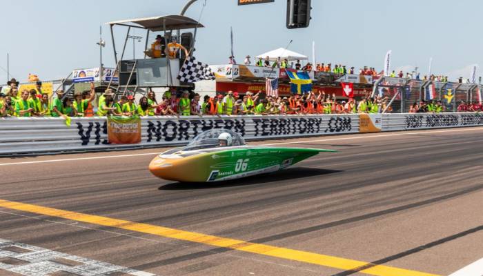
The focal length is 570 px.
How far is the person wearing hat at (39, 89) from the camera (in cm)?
1527.0
